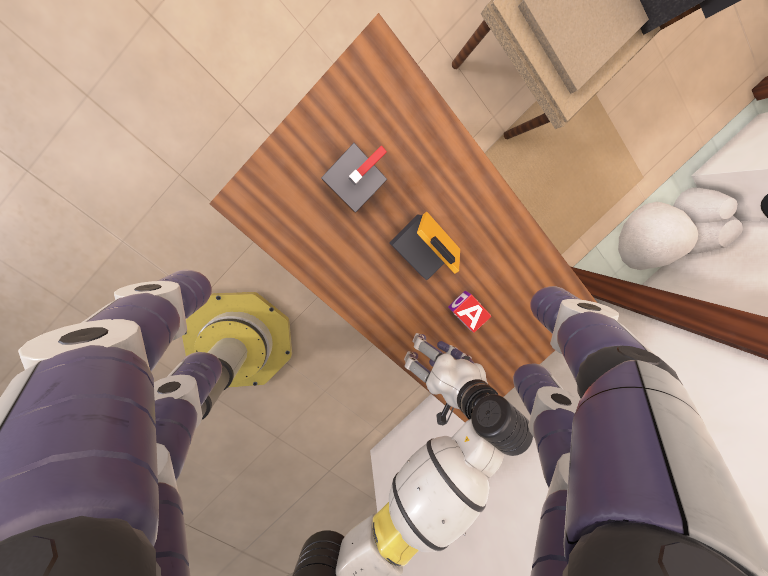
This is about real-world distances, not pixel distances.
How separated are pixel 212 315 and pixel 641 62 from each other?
8.849 ft

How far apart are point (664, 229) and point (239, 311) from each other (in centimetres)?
245.1

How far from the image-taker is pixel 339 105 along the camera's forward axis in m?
0.759

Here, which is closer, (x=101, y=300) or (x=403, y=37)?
(x=403, y=37)

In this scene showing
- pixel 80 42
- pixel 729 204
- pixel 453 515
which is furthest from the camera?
pixel 729 204

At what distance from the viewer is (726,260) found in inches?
65.70

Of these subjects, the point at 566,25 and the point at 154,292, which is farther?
the point at 566,25

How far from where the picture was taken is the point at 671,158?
5.713 ft

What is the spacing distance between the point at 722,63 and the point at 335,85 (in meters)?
2.339

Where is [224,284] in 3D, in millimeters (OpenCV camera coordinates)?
(-867, -19, 1575)

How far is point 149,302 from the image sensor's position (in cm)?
12.8

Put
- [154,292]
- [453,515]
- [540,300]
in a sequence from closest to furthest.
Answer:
[154,292] → [540,300] → [453,515]

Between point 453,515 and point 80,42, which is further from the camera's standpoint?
point 80,42

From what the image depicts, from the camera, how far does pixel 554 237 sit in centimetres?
176.0

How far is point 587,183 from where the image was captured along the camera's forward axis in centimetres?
169.8

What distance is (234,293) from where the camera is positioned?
1.575 meters

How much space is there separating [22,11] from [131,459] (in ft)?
7.047

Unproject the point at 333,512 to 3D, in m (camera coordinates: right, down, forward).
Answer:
(-0.368, 1.634, 2.107)

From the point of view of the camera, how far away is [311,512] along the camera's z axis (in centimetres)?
207.9

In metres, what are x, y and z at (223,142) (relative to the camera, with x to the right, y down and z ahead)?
(-0.775, -0.703, 1.398)

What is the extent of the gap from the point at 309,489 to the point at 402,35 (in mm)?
2759

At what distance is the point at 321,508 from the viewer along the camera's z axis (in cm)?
208.2

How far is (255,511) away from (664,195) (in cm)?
338.7
